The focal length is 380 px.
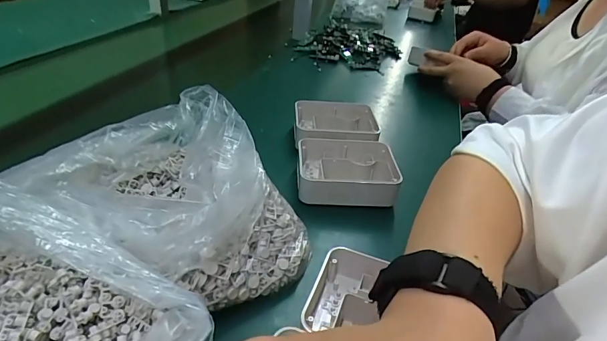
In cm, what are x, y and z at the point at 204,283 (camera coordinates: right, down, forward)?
(-8.0, 9.1, 30.6)

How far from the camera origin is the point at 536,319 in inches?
10.47

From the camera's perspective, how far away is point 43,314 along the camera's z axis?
0.240 m

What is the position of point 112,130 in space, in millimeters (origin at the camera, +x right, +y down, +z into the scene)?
(-192, -41, 381)

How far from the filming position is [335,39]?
36.71 inches

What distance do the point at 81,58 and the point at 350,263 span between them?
38.50 inches

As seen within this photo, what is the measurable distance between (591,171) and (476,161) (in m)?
0.073

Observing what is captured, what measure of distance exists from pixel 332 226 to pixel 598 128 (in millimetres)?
309

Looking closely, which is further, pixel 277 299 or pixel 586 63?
pixel 586 63

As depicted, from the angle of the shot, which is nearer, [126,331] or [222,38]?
[126,331]

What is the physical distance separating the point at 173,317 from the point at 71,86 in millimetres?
1020

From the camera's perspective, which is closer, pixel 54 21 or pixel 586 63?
pixel 586 63

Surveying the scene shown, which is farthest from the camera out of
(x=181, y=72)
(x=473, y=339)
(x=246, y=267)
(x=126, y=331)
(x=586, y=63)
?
(x=181, y=72)

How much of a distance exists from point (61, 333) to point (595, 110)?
0.371 m

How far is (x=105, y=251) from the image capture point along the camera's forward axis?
0.252 metres

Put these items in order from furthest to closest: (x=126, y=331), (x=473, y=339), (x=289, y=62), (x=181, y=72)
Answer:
(x=181, y=72)
(x=289, y=62)
(x=126, y=331)
(x=473, y=339)

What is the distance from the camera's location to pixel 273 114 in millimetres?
969

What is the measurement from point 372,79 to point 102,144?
0.653 metres

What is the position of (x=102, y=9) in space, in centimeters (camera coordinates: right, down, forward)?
(-50.6, -40.5, 95.5)

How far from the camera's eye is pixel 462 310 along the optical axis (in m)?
0.176

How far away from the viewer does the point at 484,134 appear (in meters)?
0.298

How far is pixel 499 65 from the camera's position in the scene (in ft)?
2.971

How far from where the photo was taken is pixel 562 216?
234 mm
